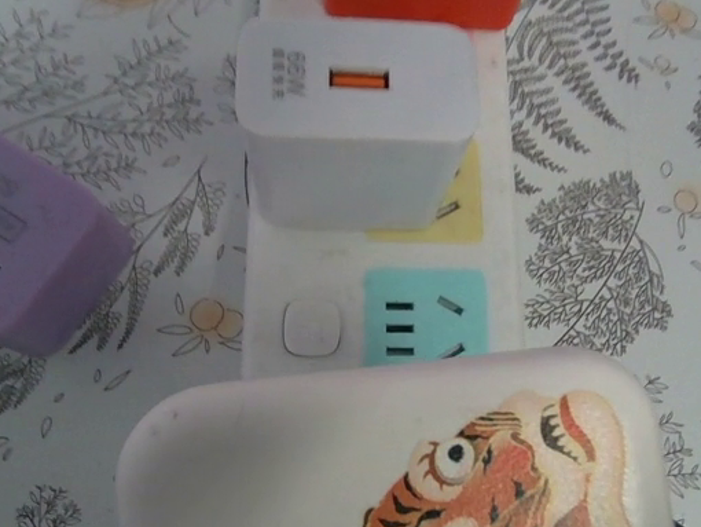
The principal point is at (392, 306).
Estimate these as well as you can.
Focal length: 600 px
Prompt: Relative to the camera, where is the white USB charger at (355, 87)? Axes are x forward, y left, z up; units are centimetres.
Response: (12.3, 0.8, 4.5)

Prompt: How is the white power strip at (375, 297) positioned relative to the camera? Give its x, y, z in centimetres, where the axes are x forward, y left, z up.
Response: (16.3, 0.5, 0.2)

